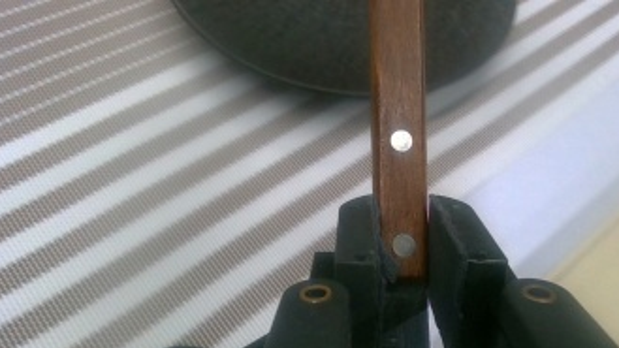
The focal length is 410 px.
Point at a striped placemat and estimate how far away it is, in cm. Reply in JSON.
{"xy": [162, 172], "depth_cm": 19.3}
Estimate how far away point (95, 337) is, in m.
0.162
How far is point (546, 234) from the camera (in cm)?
21.2
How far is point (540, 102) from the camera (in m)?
0.246
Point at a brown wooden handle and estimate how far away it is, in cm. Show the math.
Position in the image: (390, 108)
Opposite edges: (374, 140), (425, 139)
Size in the image = sqrt((425 - 374)^2 + (140 - 139)^2) = 51 px
Real size: about 1.2 cm
Distance = focal length * real size / size in the image = 410 * 1.2 / 51 = 9.6 cm
